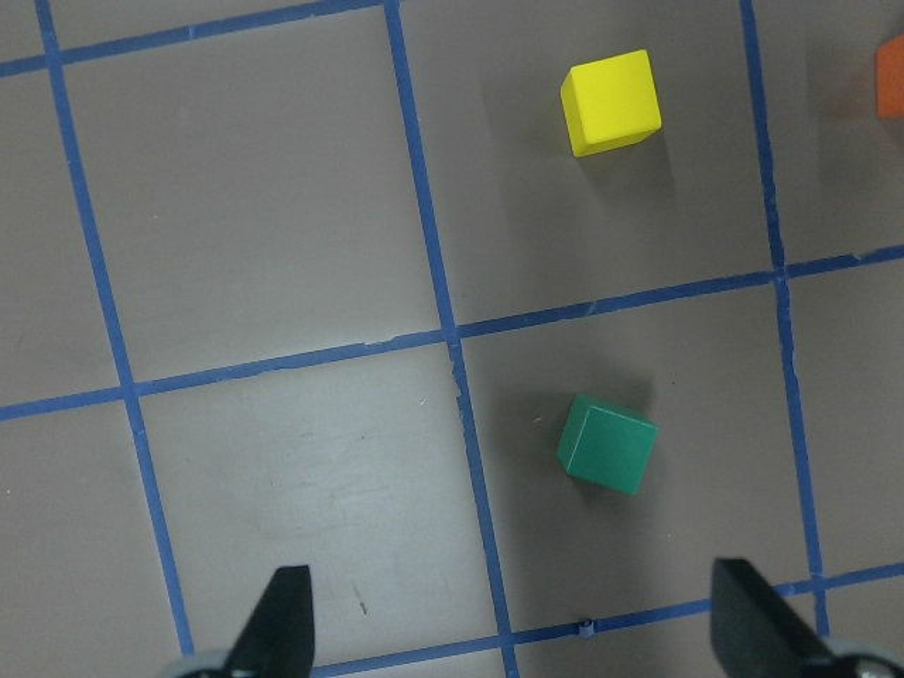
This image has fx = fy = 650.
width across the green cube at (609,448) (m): 0.06
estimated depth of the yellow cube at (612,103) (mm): 413
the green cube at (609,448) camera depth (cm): 43
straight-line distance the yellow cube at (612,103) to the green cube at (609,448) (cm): 22
